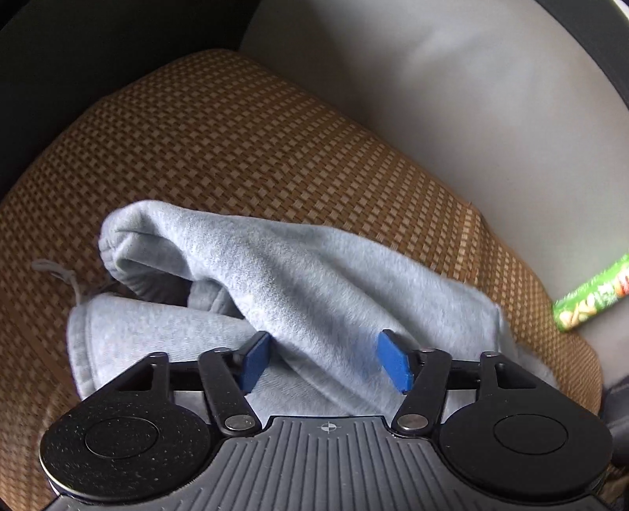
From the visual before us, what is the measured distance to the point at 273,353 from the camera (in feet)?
0.42

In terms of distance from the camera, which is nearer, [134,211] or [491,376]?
[491,376]

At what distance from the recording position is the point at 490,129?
315mm

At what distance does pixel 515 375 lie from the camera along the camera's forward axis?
7.5 cm

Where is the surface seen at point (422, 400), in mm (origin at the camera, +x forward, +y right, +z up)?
(68, 25, -35)

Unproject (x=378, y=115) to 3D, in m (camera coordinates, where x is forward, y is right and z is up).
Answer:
(0.373, 0.073, 0.219)

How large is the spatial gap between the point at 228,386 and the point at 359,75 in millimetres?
408

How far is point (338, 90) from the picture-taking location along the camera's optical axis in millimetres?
366

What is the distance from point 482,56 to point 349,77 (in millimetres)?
187

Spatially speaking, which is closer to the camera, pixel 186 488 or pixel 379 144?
pixel 186 488

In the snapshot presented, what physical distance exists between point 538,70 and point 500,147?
0.13 m

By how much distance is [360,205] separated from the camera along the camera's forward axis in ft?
1.04

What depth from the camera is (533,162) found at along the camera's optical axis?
0.31 m

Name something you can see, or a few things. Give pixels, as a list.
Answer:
- light grey zip hoodie (314, 283)
- green snack tube (589, 298)
- brown woven seat mat (243, 141)
- dark armrest (59, 59)

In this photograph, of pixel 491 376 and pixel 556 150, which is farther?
pixel 556 150

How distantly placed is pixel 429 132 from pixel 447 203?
0.344 ft

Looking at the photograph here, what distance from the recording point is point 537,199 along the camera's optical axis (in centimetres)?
34.5

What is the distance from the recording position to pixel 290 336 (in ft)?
0.40
